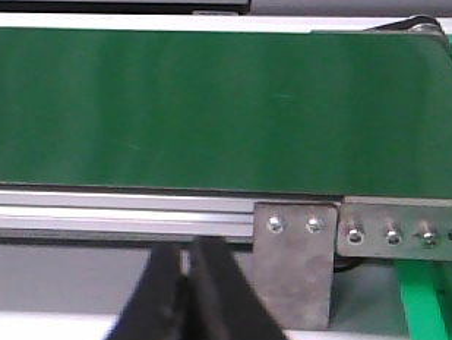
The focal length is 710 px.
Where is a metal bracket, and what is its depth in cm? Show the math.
Position in the image: (293, 232)
Edges: (253, 265), (332, 265)
Apparent size = 332 - 253 = 79 px
Physical size ≈ 3.3 cm
Depth = focal length × physical size / apparent size = 710 × 3.3 / 79 = 29.7 cm
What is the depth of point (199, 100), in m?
0.356
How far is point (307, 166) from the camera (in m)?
0.305
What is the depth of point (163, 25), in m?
0.595
